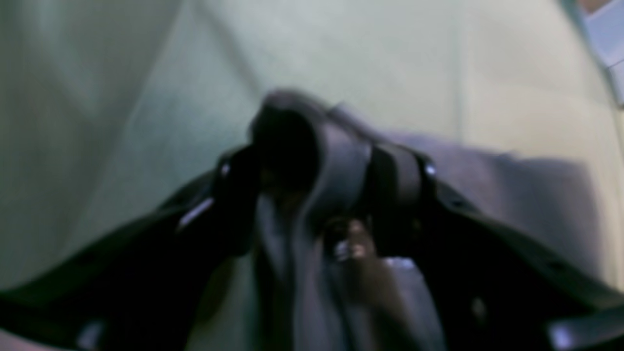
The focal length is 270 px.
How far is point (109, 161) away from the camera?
12.4 cm

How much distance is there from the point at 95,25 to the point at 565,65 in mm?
529

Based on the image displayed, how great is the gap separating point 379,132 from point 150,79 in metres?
0.15

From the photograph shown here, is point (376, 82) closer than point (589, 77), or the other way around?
point (376, 82)

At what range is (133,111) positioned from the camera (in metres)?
0.13

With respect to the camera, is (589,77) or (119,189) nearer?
(119,189)

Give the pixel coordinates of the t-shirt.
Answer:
(512, 195)

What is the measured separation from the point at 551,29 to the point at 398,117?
0.37 metres

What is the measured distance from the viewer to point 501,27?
12.77 inches

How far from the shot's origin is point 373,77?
0.21 metres

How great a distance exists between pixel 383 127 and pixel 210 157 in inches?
5.01

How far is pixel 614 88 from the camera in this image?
1.409 ft

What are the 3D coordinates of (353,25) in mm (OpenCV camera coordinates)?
(30, -128, 221)

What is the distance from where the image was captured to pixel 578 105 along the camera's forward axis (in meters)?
0.35

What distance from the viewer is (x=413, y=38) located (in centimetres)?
24.8

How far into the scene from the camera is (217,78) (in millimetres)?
159

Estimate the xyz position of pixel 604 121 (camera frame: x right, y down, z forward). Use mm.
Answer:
(417, -83, 376)

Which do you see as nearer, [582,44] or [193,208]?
[193,208]
